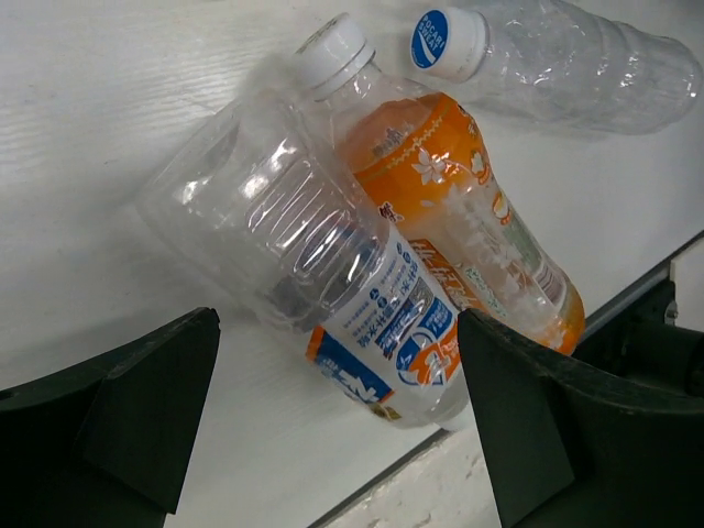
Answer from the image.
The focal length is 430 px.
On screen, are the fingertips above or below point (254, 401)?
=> In the photo, the fingertips are above point (254, 401).
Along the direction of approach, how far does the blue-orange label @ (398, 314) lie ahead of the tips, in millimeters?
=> Approximately 11 mm.
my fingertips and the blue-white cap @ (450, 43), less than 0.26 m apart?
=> yes
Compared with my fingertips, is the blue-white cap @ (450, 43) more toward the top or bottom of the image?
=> The blue-white cap @ (450, 43) is closer to the top edge than the fingertips.
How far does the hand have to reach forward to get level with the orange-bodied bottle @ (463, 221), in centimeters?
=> 5.5 cm or so.
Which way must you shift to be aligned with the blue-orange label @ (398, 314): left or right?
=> The answer is right.
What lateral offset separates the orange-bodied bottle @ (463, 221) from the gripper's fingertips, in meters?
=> Roughly 0.054 m right for the orange-bodied bottle @ (463, 221).
